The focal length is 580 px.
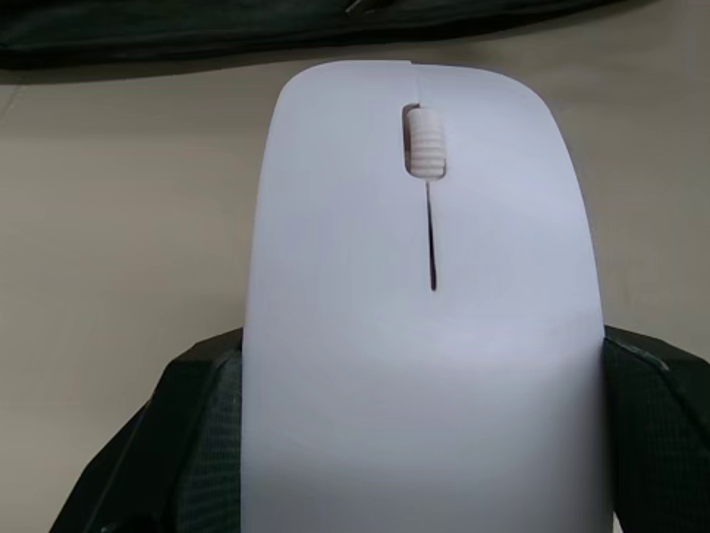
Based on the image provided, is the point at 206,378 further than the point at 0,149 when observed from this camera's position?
No

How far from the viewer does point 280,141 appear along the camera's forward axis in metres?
0.10

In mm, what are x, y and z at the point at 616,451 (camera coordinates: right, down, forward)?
(36, 26, 79)

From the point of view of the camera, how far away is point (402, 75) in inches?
4.26

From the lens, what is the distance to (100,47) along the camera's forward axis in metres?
0.26

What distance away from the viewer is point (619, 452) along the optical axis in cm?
7.8

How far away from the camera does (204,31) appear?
0.859 feet

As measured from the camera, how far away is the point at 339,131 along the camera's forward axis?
99mm

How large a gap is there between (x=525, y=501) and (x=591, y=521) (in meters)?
0.01

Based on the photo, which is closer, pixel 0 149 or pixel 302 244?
pixel 302 244

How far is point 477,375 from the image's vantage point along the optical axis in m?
0.08

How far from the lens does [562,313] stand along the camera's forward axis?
84 millimetres

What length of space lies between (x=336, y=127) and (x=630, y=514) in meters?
0.07

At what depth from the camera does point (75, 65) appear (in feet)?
0.89

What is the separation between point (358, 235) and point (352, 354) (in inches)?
0.73

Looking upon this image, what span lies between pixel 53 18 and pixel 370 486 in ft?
0.88

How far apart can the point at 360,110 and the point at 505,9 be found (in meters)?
0.20

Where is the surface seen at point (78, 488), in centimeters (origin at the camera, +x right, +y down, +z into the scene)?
(-3.0, 2.4, 6.2)

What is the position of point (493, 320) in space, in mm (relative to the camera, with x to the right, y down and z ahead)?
(20, 8, 82)

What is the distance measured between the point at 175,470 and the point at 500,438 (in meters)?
0.04

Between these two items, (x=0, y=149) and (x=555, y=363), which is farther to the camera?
(x=0, y=149)
